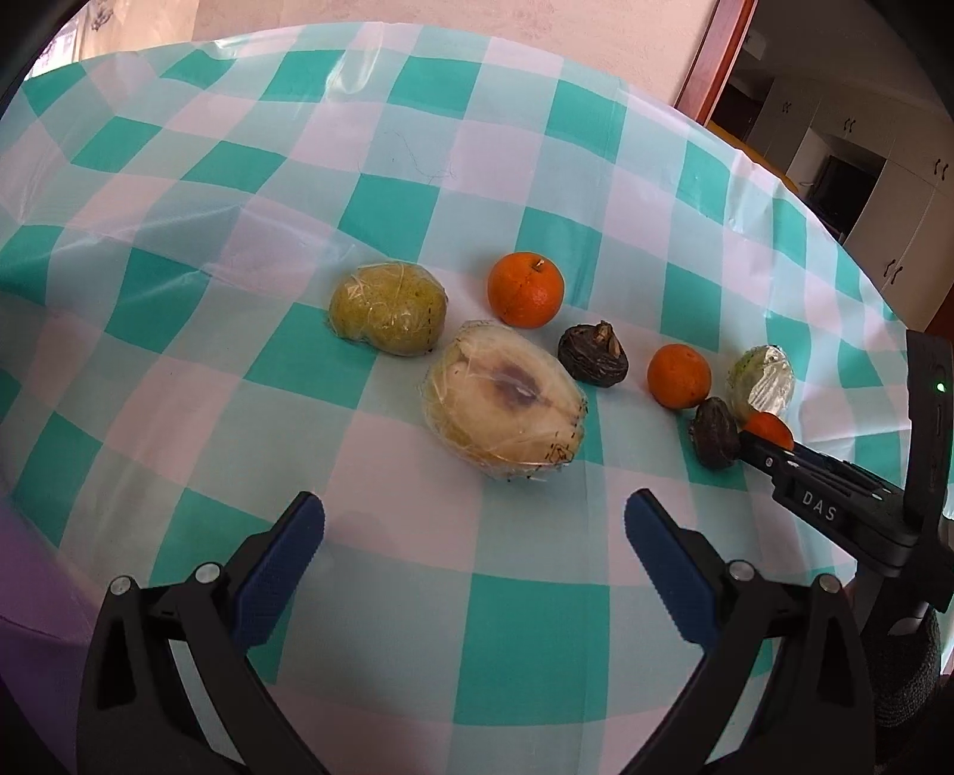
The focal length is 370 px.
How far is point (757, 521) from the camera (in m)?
0.164
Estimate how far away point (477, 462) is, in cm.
12.5
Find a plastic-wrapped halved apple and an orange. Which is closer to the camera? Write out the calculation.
Plastic-wrapped halved apple: at (501, 402), depth ≈ 12.9 cm
Orange: at (524, 284), depth ≈ 18.8 cm
Compare the depths: 12.9 < 18.8
Answer: plastic-wrapped halved apple
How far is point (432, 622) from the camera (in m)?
0.104
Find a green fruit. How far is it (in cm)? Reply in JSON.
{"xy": [392, 307], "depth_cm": 16.4}
